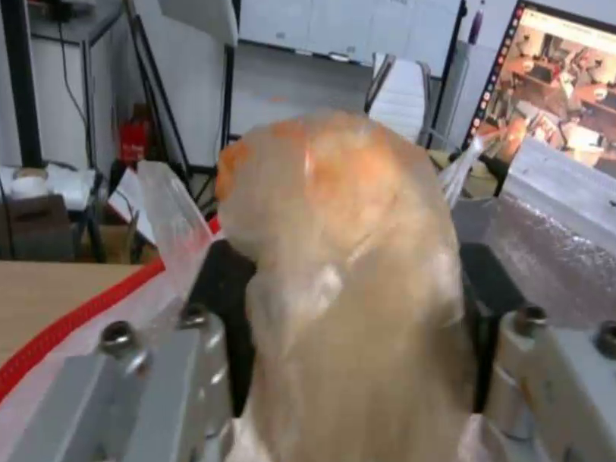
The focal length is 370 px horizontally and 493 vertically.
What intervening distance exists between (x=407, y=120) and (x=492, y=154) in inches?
54.33

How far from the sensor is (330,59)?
272.9 cm

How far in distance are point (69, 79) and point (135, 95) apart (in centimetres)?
125.2

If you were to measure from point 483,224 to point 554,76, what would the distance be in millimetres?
1037

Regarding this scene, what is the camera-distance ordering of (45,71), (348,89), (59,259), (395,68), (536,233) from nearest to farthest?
(536,233) → (59,259) → (45,71) → (395,68) → (348,89)

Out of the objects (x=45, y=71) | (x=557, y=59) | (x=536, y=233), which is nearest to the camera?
(x=536, y=233)

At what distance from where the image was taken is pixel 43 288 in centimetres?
56.0

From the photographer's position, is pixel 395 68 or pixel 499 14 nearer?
pixel 395 68

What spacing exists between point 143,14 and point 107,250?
58.30 inches

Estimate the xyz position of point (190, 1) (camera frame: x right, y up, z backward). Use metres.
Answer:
(-0.488, 0.716, -1.563)

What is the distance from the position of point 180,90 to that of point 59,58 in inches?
51.51

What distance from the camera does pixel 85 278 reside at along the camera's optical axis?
1.948 feet

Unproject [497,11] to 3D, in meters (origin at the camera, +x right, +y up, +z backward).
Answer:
(1.582, 1.375, -3.042)

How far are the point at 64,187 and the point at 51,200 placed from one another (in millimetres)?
142

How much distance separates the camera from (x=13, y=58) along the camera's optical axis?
1066 millimetres

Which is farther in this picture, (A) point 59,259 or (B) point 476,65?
(B) point 476,65

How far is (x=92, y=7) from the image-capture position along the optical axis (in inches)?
73.68

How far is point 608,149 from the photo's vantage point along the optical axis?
38.83 inches

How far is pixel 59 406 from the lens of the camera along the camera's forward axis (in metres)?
0.065

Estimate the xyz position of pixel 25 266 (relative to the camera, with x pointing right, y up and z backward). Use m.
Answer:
(-0.440, -0.042, -0.587)

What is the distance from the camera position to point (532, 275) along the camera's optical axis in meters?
0.285

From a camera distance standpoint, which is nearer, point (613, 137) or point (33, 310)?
point (33, 310)

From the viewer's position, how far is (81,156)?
1.598 metres
